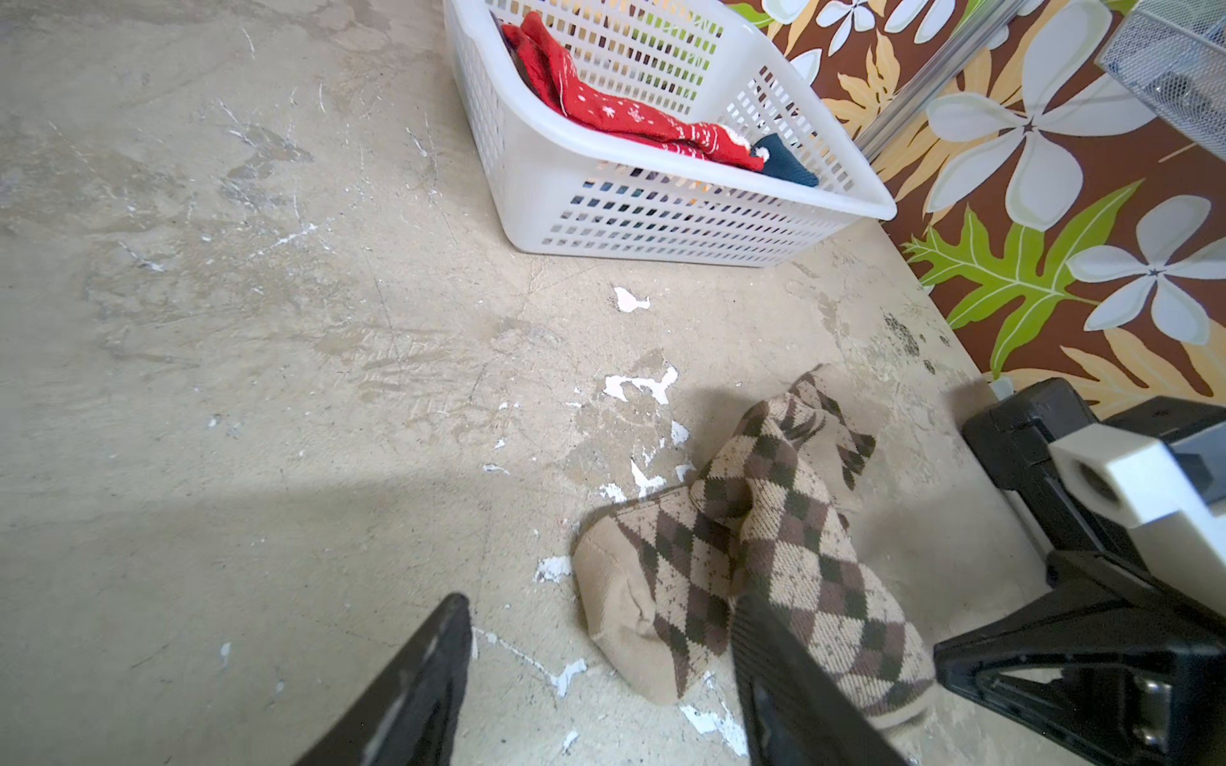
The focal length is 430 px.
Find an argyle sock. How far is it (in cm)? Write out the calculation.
Location: (755, 517)
Edge pixels: (584, 611), (850, 547)
Apparent size = √((850 − 584)² + (611 − 547)²) = 274 px
True size ≈ 13.2 cm
Distance = focal length × true size ÷ apparent size = 430 × 13.2 ÷ 274 = 20.7 cm
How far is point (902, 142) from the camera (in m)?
0.718
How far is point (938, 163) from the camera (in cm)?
67.3
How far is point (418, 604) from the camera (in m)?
0.167
